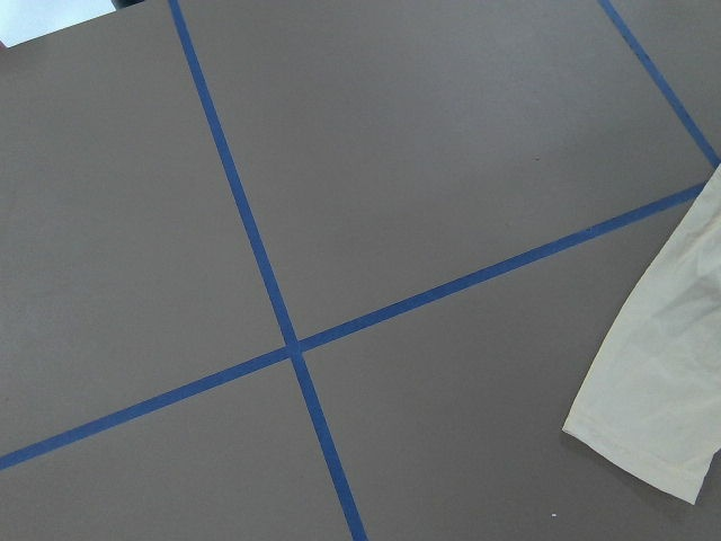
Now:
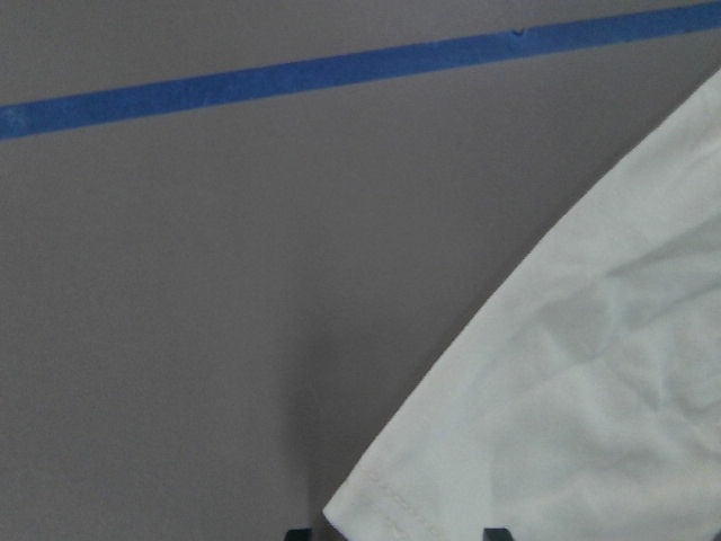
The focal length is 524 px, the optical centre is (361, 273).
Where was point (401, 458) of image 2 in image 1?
[588, 404]
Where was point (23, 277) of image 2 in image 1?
[429, 356]
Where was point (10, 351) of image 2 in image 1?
[431, 383]
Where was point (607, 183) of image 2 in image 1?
[643, 280]
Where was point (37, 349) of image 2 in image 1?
[440, 381]
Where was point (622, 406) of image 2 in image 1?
[677, 370]
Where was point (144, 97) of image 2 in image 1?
[455, 284]
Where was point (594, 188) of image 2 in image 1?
[638, 283]
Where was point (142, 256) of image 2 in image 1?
[468, 341]
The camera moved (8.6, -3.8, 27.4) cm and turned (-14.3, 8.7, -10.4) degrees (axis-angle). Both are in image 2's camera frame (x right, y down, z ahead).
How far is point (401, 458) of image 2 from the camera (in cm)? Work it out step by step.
Match in image 1: (588, 404)
Lens distortion: small
Without the rotation = (588, 404) rotated by (14.3, -8.7, 10.4) degrees = (479, 296)
Parallax in y = 296 - 458 = -162 px
Pixels from centre = 296 - 273 = 23 px
Depth = (focal length × move down - pixels from centre × move ahead) / parallax = (524 × (-3.8) - 23 × 27.4) / (-162) = (-1991.2 - 630.2) / (-162) = -2621.4 / (-162) = 16.2 cm
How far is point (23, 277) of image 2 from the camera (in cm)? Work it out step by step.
Match in image 1: (429, 356)
Lens distortion: small
Without the rotation = (429, 356) rotated by (14.3, -8.7, 10.4) degrees = (345, 228)
Parallax in x = 345 - 23 = 322 px
Pixels from centre = 345 - 361 = -16 px
Depth = (focal length × move right - pixels from centre × move ahead) / parallax = (524 × 8.6 - (-16) × 27.4) / 322 = (4506.4 - (-438.4)) / 322 = 4944.8 / 322 = 15.4 cm
